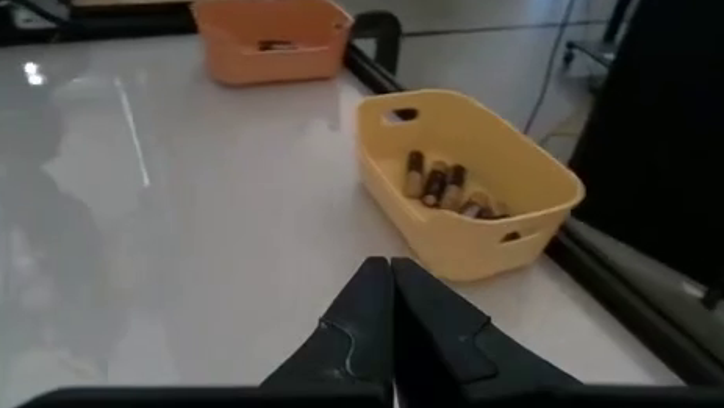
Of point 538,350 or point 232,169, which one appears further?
point 232,169

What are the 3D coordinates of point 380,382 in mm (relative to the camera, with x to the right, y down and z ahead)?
(2, 20, 58)

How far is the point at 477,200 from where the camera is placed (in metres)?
0.375

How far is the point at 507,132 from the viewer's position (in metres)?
0.364

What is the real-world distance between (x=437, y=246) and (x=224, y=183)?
16.8 centimetres

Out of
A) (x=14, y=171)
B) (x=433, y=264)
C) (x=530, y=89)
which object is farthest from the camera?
(x=530, y=89)

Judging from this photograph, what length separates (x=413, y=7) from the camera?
11.497 feet

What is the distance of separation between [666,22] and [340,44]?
110.9 centimetres

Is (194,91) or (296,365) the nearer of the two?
(296,365)

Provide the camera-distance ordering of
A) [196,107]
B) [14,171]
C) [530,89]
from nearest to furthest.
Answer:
[14,171]
[196,107]
[530,89]

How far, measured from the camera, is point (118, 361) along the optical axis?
0.248 meters

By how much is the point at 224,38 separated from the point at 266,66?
5.0 cm

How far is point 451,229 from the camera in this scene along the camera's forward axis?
29.0cm

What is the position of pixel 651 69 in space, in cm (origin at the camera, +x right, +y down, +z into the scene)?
(75.1, -35.0, 133.9)

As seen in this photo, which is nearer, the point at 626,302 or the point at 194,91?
the point at 626,302

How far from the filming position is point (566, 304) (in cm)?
31.9

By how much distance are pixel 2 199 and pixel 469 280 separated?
0.318 meters

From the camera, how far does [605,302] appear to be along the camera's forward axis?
0.319 m

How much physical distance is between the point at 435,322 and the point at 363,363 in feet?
0.054

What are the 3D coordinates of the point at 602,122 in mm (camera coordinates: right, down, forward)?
(703, -239, 1508)

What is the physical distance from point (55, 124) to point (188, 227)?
0.184 metres

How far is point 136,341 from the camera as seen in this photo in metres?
0.259

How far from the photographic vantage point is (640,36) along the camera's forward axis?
1.331 metres
